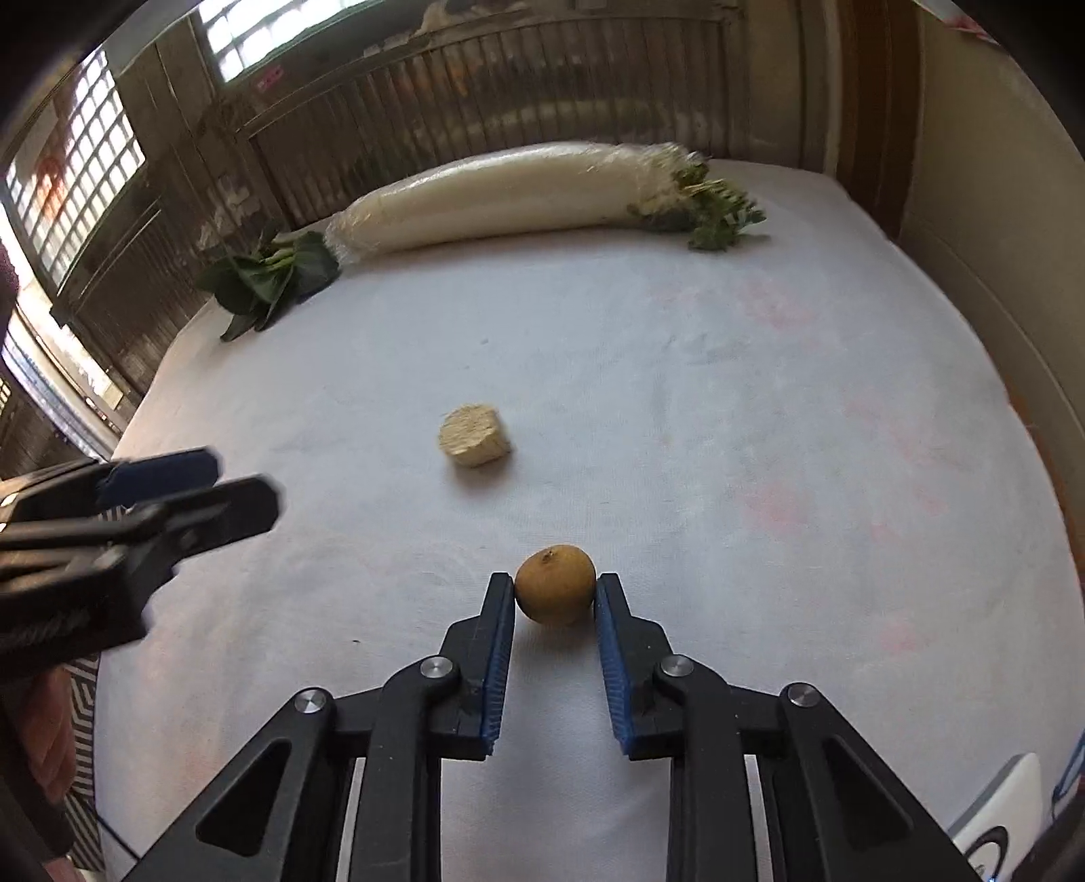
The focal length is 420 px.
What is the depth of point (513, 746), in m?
0.111
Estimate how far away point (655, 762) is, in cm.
10.1
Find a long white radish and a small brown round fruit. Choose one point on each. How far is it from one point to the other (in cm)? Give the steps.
Long white radish: pixel (570, 185), depth: about 23.4 cm
Small brown round fruit: pixel (555, 580), depth: about 11.5 cm
Offset in the image plane: about 23.0 cm
Depth offset = 23.4 - 11.5 = 11.9 cm
Distance = sqrt(offset in the image plane^2 + depth offset^2) = sqrt(23.0^2 + 11.9^2) = 25.9 cm
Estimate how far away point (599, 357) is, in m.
0.191
